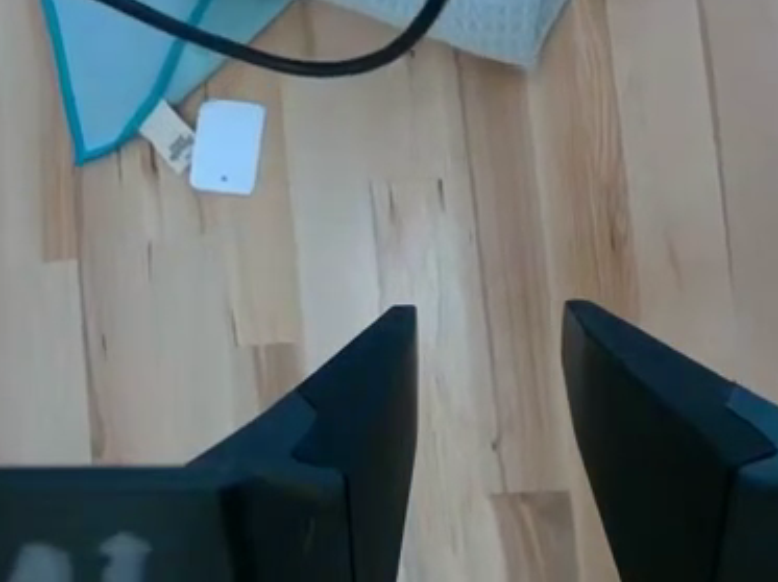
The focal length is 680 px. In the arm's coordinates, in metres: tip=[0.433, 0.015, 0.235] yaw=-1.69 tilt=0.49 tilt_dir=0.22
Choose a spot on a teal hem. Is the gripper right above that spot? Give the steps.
Teal hem: at (86, 155)
Spot straight below the gripper: (528, 304)
Gap right in the picture ≈ -0.247 m
Gap up in the picture ≈ 0.084 m
Picture right, in the arm's axes = (cos(yaw), sin(yaw)) = (cos(-1.69), sin(-1.69)) = (-0.119, -0.993)
Picture up, in the arm's axes = (-sin(yaw), cos(yaw)) = (0.993, -0.119)
Move = gap right × picture right + gap up × picture up = -0.247 × (-0.119, -0.993) + 0.084 × (0.993, -0.119) = (0.113, 0.235) m
Goal = tip + move = (0.433, 0.015) + (0.113, 0.235) = (0.546, 0.250) m
Distance to move = √(0.113² + 0.235²) = 0.261 m
Lined up (within 0.02 m)? 0.261 ≥ 0.02, so no
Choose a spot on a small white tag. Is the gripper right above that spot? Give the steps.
Small white tag: at (230, 126)
Spot straight below the gripper: (528, 304)
Gap right in the picture ≈ -0.160 m
Gap up in the picture ≈ 0.097 m
Picture right, in the arm's axes = (cos(yaw), sin(yaw)) = (cos(-1.69), sin(-1.69)) = (-0.119, -0.993)
Picture up, in the arm's axes = (-sin(yaw), cos(yaw)) = (0.993, -0.119)
Move = gap right × picture right + gap up × picture up = -0.160 × (-0.119, -0.993) + 0.097 × (0.993, -0.119) = (0.115, 0.147) m
Goal = tip + move = (0.433, 0.015) + (0.115, 0.147) = (0.548, 0.162) m
Distance to move = √(0.115² + 0.147²) = 0.187 m
Lined up (within 0.02 m)? 0.187 ≥ 0.02, so no
